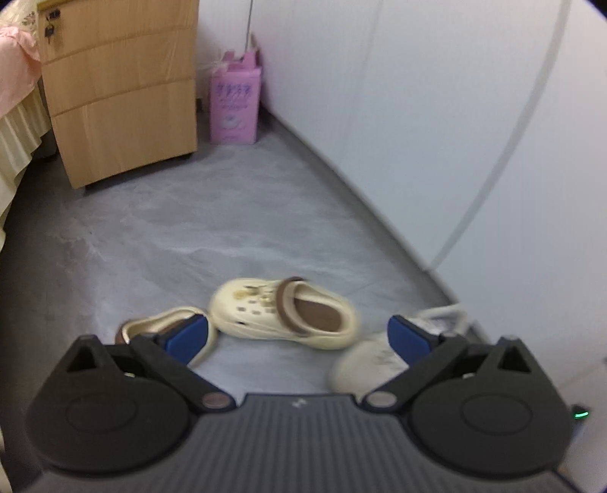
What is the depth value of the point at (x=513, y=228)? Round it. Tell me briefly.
From where the picture was taken, the point at (x=513, y=228) is about 31 cm away.
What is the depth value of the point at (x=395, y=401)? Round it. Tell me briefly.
From where the picture was taken, the point at (x=395, y=401) is about 6 cm away.
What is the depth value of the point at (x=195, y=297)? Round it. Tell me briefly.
From where the picture was taken, the point at (x=195, y=297) is about 50 cm away.
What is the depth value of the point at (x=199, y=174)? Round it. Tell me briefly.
From where the picture was taken, the point at (x=199, y=174) is about 77 cm away.
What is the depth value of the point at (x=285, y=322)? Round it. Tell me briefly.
From where the picture was taken, the point at (x=285, y=322) is about 42 cm away.
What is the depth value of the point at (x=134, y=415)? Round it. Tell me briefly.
From where the picture was taken, the point at (x=134, y=415) is about 5 cm away.
